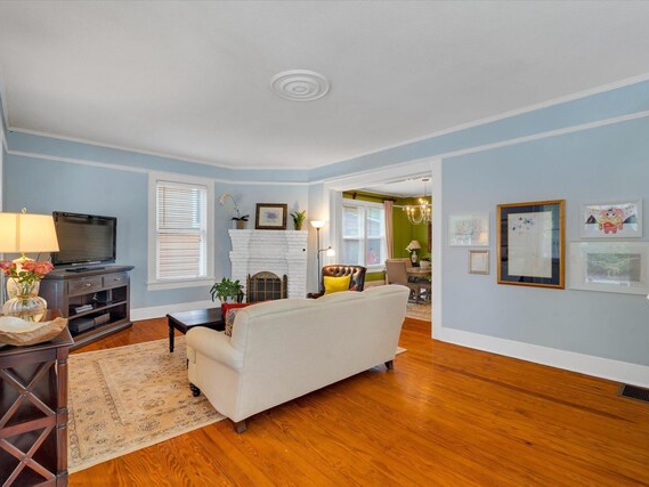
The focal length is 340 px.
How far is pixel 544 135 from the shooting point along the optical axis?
11.7 ft

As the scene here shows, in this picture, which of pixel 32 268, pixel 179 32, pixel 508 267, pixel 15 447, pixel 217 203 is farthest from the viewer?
pixel 217 203

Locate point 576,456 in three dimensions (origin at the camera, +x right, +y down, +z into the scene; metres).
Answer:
(1.51, 1.28, 2.08)

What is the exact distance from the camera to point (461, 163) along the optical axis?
4221 millimetres

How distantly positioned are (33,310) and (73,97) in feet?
8.00

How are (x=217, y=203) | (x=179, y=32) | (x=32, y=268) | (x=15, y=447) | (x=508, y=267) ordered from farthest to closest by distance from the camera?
(x=217, y=203), (x=508, y=267), (x=179, y=32), (x=32, y=268), (x=15, y=447)

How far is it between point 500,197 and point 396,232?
5784 millimetres

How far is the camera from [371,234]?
9.14 m

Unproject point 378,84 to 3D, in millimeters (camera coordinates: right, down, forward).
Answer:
(481, -1430, 3078)

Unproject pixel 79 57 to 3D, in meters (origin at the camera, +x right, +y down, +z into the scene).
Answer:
(-1.92, -1.46, 2.61)

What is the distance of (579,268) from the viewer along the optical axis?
3347 mm

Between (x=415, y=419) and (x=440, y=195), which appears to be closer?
(x=415, y=419)

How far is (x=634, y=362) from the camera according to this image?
120 inches

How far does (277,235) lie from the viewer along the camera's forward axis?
240 inches

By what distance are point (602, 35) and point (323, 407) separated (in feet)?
11.0

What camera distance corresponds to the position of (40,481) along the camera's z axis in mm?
1583

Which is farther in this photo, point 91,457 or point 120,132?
point 120,132

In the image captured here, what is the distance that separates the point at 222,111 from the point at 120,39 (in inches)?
53.5

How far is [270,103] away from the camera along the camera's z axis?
3473mm

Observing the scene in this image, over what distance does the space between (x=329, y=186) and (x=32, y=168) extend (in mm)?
4277

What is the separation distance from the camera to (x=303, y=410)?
2.60 meters

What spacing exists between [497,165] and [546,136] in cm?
53

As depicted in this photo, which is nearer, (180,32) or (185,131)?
(180,32)
